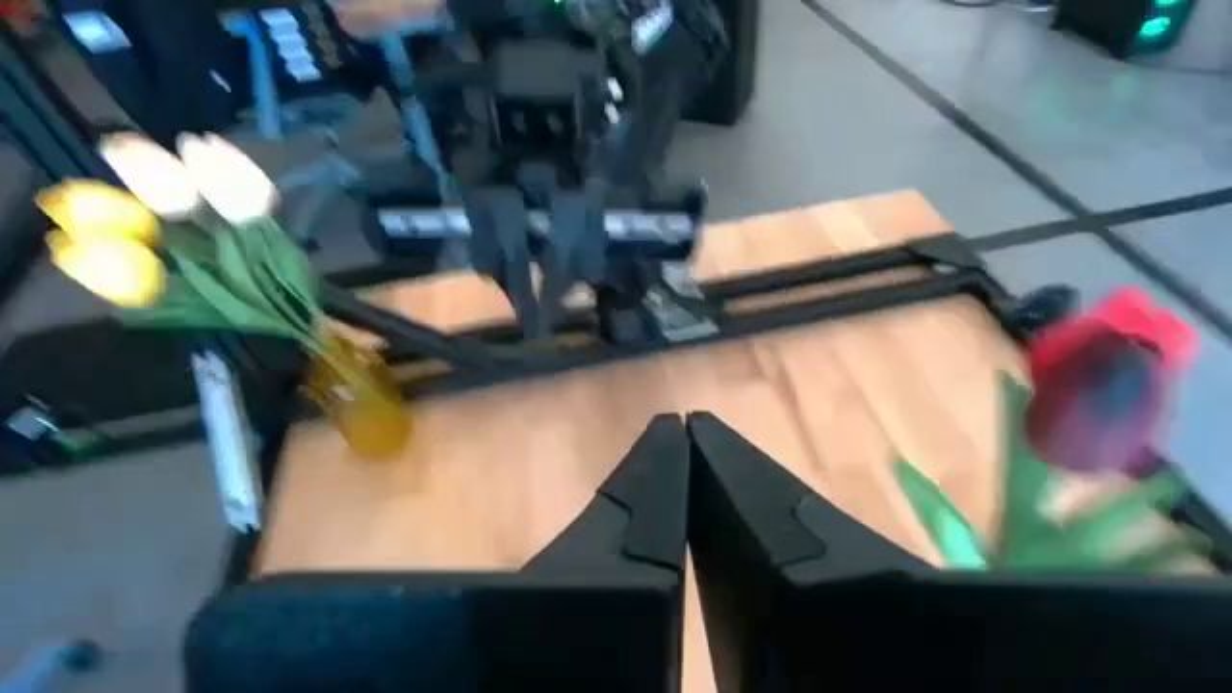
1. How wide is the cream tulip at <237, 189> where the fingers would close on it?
Maybe 1.3 in.
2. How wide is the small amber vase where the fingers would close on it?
Maybe 2.5 in.
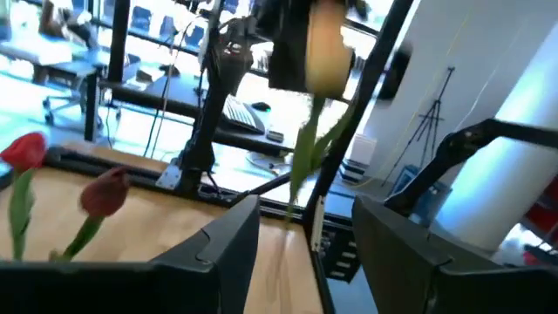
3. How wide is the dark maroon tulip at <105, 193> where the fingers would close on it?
Maybe 1.7 in.
